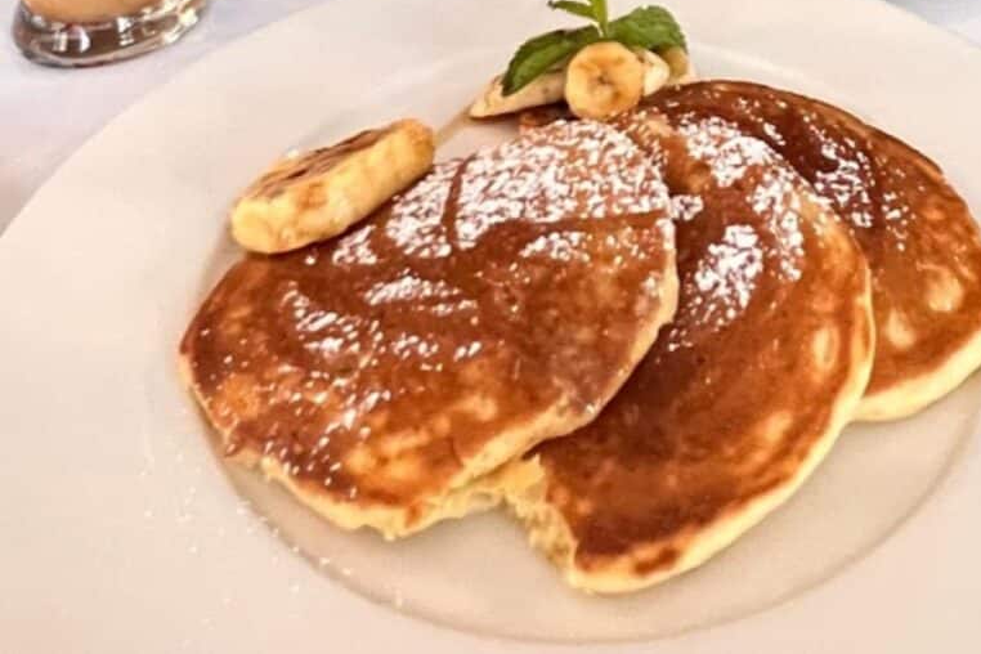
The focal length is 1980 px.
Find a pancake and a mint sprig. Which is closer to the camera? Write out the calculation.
Pancake: at (442, 328), depth ~ 55.5 cm
Mint sprig: at (600, 30), depth ~ 66.4 cm
Depths: 55.5 < 66.4
Answer: pancake
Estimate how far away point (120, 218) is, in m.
0.603
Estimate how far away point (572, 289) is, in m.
0.562
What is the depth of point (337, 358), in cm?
55.4
